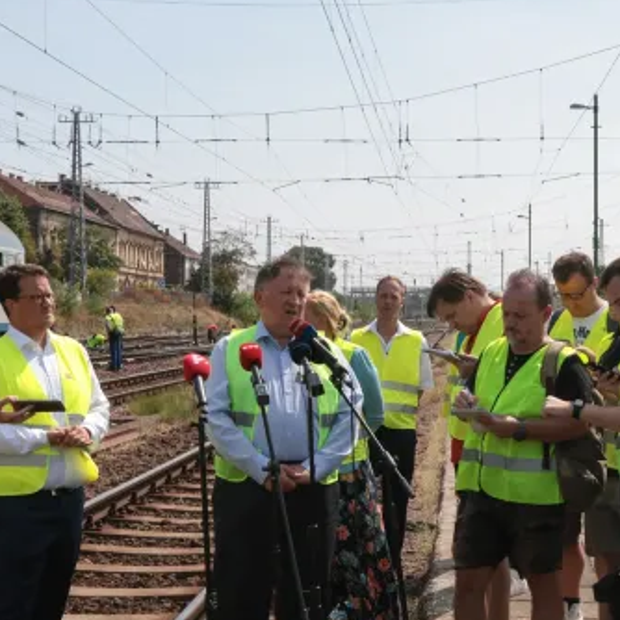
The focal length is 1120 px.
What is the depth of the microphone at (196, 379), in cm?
416.8
